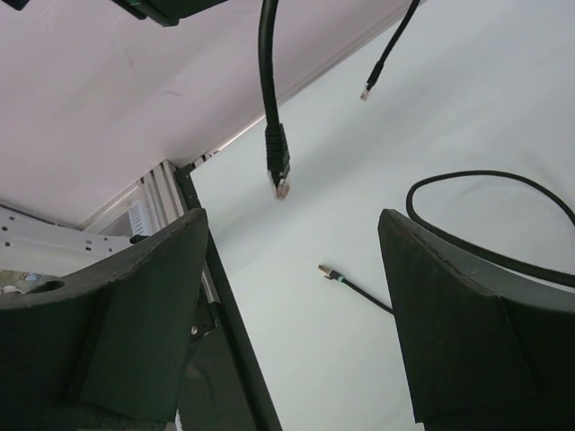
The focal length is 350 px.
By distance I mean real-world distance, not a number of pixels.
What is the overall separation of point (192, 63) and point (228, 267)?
0.343 metres

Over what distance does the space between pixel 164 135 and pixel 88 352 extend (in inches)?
25.39

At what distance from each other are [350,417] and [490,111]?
0.437 meters

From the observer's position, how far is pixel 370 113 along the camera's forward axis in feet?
1.839

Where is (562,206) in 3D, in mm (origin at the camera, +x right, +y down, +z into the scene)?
(306, -13, 392)

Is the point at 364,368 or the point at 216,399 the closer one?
the point at 364,368

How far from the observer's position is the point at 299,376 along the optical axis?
455mm

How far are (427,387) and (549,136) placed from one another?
46.5 centimetres

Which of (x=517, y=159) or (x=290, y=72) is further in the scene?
(x=290, y=72)

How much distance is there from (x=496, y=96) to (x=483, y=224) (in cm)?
19.2

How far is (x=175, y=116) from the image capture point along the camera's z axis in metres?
0.636

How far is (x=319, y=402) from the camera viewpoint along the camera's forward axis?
0.434 meters

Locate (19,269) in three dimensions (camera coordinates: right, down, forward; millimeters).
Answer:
(-297, 57, 379)

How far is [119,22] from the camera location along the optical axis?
1.642 feet

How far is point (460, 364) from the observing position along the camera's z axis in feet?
0.252

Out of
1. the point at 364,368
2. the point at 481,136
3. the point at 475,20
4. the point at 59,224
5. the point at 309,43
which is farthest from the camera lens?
the point at 59,224

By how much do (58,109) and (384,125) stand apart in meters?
0.512

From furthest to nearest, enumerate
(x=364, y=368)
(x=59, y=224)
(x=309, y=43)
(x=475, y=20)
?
(x=59, y=224) > (x=309, y=43) > (x=475, y=20) > (x=364, y=368)

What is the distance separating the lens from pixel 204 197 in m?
0.647

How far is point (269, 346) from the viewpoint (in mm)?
486

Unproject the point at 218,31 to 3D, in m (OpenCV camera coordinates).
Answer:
(-0.117, -0.299, 0.562)

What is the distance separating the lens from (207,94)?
0.631 m

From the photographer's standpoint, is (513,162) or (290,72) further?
(290,72)
